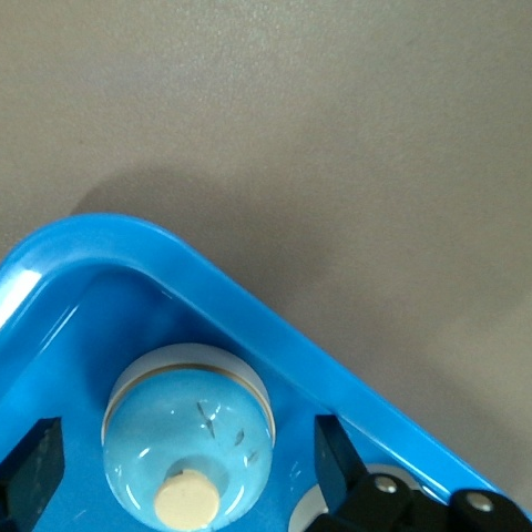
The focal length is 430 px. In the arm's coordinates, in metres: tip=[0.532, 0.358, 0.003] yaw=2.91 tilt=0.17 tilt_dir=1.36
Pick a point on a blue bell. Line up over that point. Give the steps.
Blue bell: at (187, 446)
Where the gripper would land: (189, 423)
Offset right in the picture ≈ 0.002 m
Offset up in the picture ≈ 0.019 m (as if seen from straight overhead; perspective puts the point's pixel below the landing spot)
Picture right, in the arm's axes = (cos(yaw), sin(yaw)) = (cos(2.91), sin(2.91)) = (-0.973, 0.230)
Picture up, in the arm's axes = (-sin(yaw), cos(yaw)) = (-0.230, -0.973)
Move = offset right × picture right + offset up × picture up = 0.002 × (-0.973, 0.230) + 0.019 × (-0.230, -0.973) = (-0.006, -0.018) m
New position = tip + move = (0.532, 0.358) + (-0.006, -0.018) = (0.526, 0.340) m
Distance to move = √((-0.006)² + (-0.018)²) = 0.019 m
Lined up to begin with (within 0.02 m)? 0.019 < 0.02, so yes
